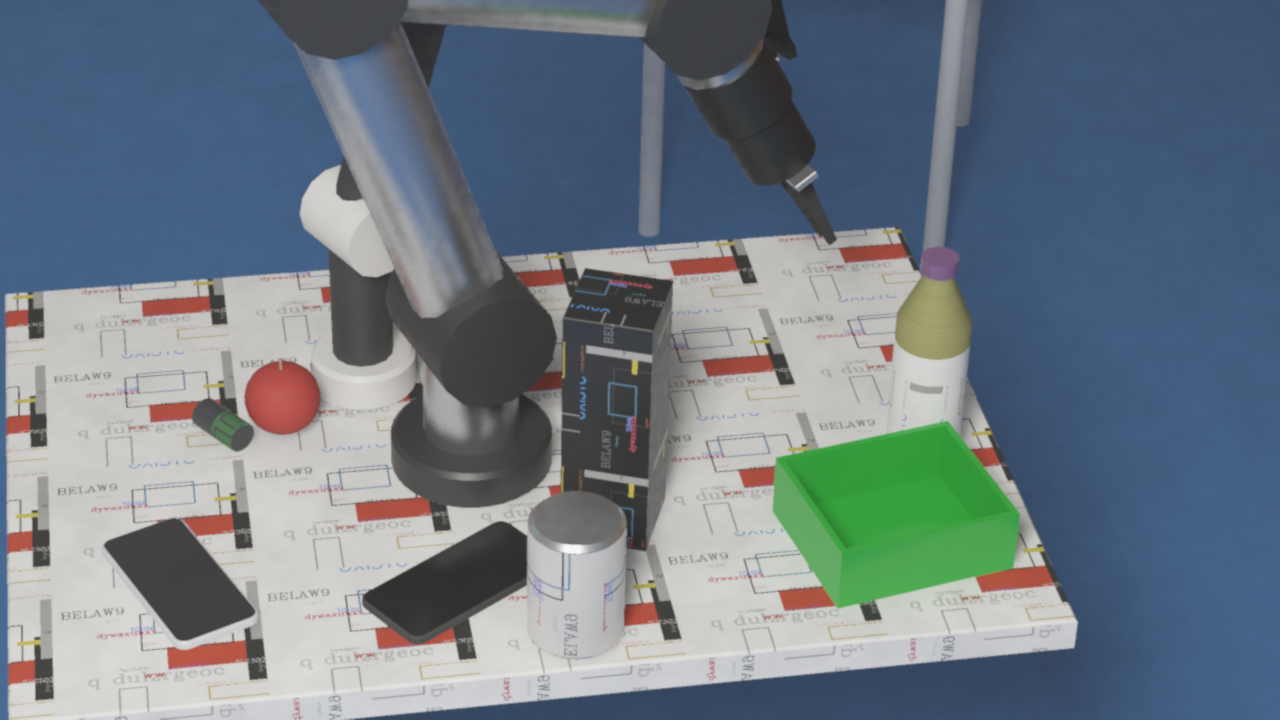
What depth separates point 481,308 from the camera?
234.5 centimetres

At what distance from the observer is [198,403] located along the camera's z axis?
99.00 inches

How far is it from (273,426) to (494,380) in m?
0.22

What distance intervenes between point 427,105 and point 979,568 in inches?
22.37

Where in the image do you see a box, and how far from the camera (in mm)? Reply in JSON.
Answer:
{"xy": [618, 394], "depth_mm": 2326}

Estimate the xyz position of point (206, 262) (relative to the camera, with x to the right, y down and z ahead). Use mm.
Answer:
(-567, -128, 3974)

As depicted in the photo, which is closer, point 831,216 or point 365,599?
point 365,599

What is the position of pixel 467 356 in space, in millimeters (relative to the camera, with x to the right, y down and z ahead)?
(-134, -3, 2364)

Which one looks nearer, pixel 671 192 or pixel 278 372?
pixel 278 372

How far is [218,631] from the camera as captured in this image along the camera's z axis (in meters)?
2.31

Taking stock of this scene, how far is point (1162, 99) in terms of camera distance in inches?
172.53

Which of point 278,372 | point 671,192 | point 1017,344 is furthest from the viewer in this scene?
point 671,192

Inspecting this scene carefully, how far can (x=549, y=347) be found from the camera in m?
2.40

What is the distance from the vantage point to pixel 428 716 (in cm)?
326.3

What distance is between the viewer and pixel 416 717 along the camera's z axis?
128.41 inches

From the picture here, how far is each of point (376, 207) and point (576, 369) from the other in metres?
0.20

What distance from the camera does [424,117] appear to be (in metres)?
2.25

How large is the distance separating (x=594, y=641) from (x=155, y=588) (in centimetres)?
34.6
